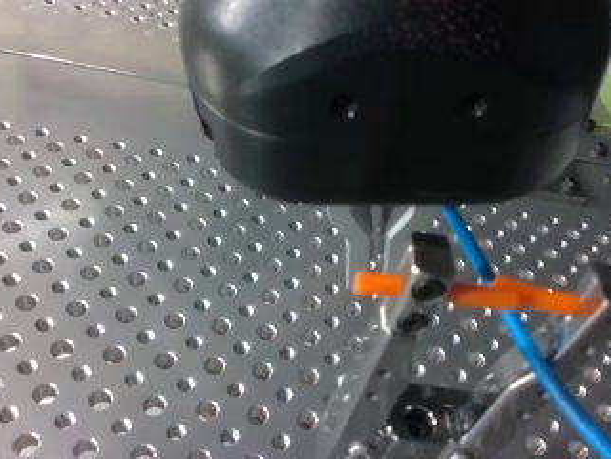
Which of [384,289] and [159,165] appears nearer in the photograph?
[384,289]

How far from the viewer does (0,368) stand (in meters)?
0.226

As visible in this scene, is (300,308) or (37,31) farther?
(37,31)

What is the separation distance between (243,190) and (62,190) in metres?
0.090

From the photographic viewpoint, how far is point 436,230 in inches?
12.83

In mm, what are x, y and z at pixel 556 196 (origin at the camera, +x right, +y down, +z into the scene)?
(161, -21, 367)

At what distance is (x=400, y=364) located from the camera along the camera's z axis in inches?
3.36

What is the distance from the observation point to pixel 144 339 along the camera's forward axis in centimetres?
24.8

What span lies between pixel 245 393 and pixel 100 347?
0.062 m

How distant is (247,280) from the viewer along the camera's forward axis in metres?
0.281

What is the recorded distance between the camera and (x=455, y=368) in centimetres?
26.3

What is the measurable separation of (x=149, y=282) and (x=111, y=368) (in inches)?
1.79

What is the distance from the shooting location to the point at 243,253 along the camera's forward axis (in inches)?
11.36

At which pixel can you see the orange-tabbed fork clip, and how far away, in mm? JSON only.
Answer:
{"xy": [474, 293], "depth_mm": 77}

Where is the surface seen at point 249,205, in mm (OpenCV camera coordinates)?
(-30, -13, 313)

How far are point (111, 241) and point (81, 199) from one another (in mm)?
32

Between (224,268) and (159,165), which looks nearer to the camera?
(224,268)

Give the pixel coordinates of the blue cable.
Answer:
(516, 331)

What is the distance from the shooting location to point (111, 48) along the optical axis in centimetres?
39.1
